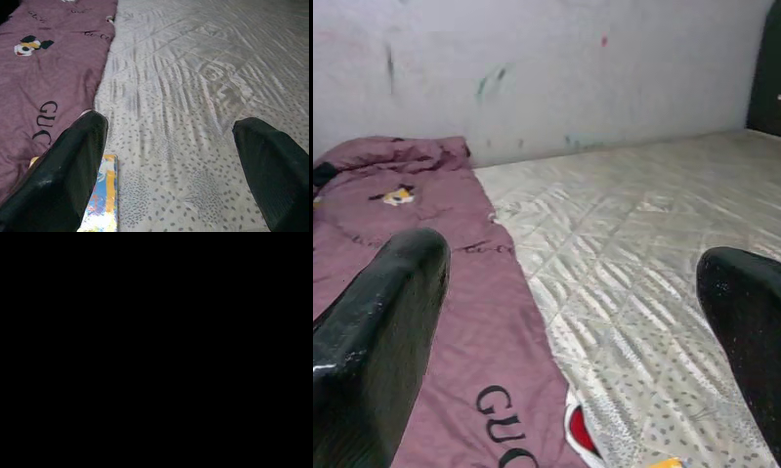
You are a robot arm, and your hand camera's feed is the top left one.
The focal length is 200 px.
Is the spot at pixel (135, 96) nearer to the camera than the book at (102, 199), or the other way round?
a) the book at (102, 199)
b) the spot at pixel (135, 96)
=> a
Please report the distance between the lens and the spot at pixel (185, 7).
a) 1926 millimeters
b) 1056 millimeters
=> b
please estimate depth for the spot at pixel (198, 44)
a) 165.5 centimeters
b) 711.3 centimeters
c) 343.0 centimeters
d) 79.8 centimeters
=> d
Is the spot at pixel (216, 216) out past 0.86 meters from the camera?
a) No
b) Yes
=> a
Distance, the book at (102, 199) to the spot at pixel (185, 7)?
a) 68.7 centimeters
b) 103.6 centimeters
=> b
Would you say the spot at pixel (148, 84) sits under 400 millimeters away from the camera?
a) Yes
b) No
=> b
